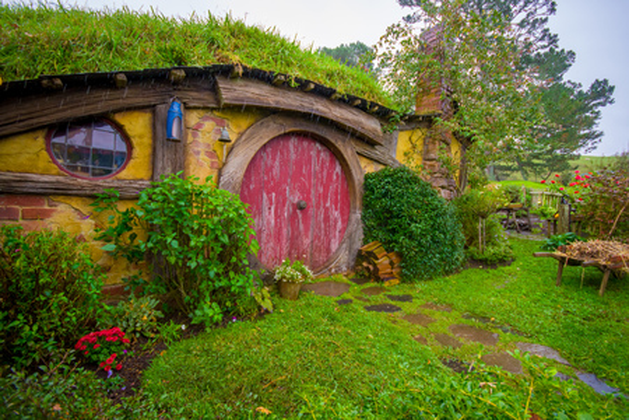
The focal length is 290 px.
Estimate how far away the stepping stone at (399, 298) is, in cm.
421.9
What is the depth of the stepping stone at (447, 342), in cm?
300.6
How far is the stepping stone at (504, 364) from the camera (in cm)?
264.8
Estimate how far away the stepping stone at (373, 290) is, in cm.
446.5
